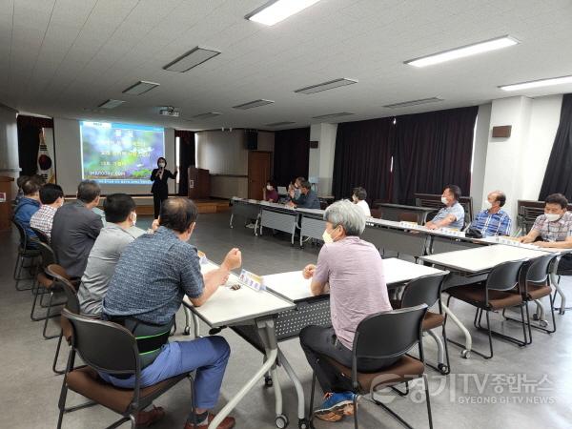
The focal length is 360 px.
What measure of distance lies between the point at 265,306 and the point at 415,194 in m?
7.05

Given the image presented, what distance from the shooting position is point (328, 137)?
33.1 feet

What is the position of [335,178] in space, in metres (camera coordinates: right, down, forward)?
(1.41, -1.03, 10.23)

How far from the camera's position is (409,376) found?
1694mm

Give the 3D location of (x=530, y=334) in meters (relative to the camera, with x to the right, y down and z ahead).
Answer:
(2.03, 0.99, 2.96)

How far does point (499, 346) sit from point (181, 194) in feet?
40.1

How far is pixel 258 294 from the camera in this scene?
1956mm

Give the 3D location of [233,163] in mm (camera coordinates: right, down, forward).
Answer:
(-1832, -1766, 12336)

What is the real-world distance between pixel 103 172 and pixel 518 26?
10.4 m

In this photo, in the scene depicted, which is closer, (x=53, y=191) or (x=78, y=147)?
(x=53, y=191)

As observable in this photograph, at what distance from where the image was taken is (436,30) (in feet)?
10.7

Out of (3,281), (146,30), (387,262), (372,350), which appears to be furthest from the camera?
(3,281)

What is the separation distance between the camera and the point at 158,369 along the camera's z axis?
152 centimetres

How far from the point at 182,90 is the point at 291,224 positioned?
2991mm

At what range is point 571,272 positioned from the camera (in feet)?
12.2

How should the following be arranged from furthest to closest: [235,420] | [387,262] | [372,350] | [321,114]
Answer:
[321,114]
[387,262]
[235,420]
[372,350]

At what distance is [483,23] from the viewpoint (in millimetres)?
3088

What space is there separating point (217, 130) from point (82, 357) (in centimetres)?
1186

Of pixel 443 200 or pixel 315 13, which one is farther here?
pixel 443 200

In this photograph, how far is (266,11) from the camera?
9.72 feet

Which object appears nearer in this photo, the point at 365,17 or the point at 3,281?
the point at 365,17

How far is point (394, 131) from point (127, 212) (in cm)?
777

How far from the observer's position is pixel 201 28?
3336mm
